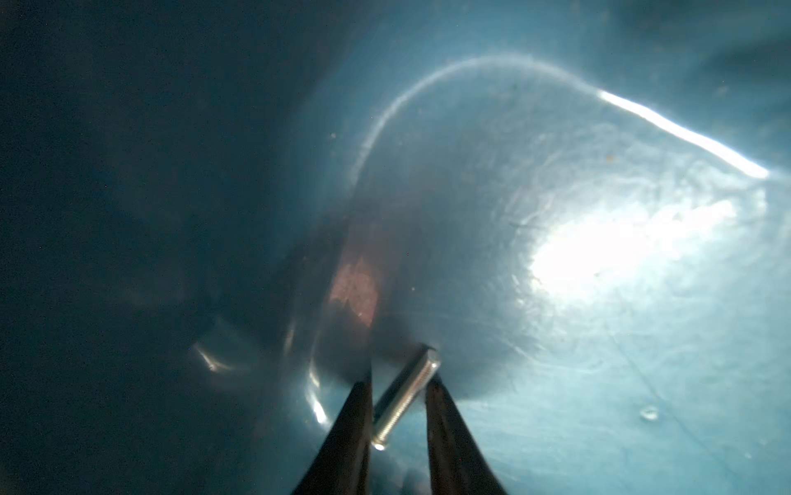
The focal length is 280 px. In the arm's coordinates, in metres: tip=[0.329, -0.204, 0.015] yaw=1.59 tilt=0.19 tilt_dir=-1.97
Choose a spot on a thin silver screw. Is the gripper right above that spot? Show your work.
Thin silver screw: at (429, 361)
Where the gripper would land: (397, 396)
Gap right in the image: about 0.011 m
Gap up in the image: about 0.016 m
Image right, in the arm's axes = (cos(yaw), sin(yaw)) = (cos(1.59), sin(1.59)) = (-0.019, 1.000)
Image up, in the arm's axes = (-sin(yaw), cos(yaw)) = (-1.000, -0.019)
Move = gap right * image right + gap up * image up = 0.011 * (-0.019, 1.000) + 0.016 * (-1.000, -0.019) = (-0.016, 0.011) m
New position = tip + move = (0.329, -0.204) + (-0.016, 0.011) = (0.313, -0.193) m
Length of the move = sqrt((-0.016)^2 + 0.011^2) = 0.019 m
Lined up (within 0.02 m)? 0.019 < 0.02, so yes
